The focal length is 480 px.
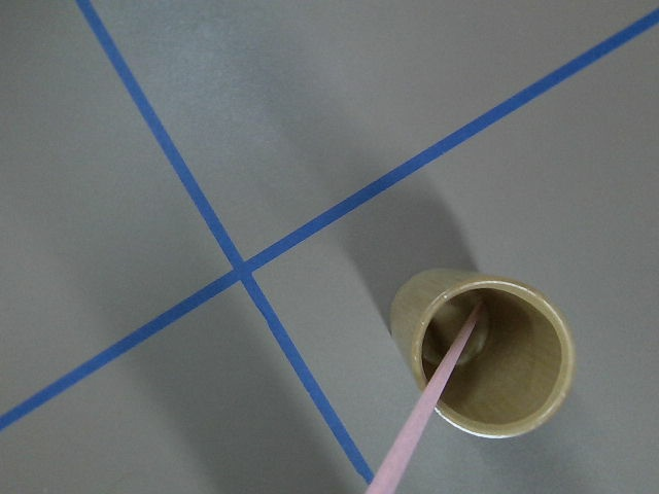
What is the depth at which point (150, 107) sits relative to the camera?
37.6 centimetres

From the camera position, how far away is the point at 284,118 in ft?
1.217

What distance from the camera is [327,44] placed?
370mm

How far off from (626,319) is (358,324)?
201mm

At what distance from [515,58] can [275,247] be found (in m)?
0.234

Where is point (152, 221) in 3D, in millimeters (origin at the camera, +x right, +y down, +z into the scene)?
(-140, -19, 375)

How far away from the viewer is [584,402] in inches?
14.14

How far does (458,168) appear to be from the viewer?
0.364 meters

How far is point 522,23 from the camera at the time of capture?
1.189 feet

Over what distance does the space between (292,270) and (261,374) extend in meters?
0.085

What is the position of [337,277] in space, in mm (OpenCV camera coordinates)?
(5, 25, 368)

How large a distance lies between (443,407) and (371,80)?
0.806 ft

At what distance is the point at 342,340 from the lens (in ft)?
1.208

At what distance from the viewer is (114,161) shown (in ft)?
1.237
